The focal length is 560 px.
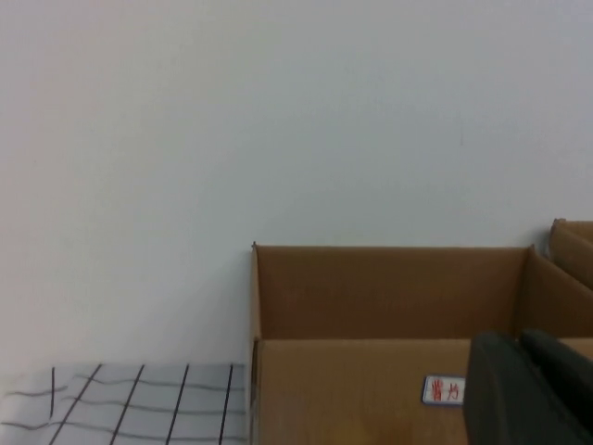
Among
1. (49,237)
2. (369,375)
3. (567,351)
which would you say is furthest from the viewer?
(49,237)

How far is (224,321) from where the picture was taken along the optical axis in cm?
61.1

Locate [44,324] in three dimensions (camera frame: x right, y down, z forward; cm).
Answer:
(-26.1, 9.9, 59.4)

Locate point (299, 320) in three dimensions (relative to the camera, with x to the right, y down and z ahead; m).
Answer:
(0.007, 0.097, 0.601)

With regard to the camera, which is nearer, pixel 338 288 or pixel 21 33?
pixel 21 33

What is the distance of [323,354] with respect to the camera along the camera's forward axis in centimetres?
38.6

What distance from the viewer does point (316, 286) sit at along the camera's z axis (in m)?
0.589

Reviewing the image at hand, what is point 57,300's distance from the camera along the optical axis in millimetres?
587

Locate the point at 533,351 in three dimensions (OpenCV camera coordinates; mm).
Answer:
(42, 22, 100)

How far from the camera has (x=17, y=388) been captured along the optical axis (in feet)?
1.904

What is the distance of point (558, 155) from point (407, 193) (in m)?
0.159

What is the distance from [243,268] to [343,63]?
0.231 metres

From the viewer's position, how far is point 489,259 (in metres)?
0.599

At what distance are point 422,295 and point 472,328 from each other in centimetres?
7.3

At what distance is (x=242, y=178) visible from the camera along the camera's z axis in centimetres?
56.2

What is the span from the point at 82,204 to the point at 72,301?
108 mm

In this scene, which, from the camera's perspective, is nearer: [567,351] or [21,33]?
[567,351]

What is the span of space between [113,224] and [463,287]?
374 millimetres

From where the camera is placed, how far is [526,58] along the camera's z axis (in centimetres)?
54.7

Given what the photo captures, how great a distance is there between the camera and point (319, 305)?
1.960ft

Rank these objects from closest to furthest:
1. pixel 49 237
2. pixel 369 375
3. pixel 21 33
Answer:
1. pixel 369 375
2. pixel 21 33
3. pixel 49 237

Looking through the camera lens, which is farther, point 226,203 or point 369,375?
point 226,203

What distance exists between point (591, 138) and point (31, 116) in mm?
551
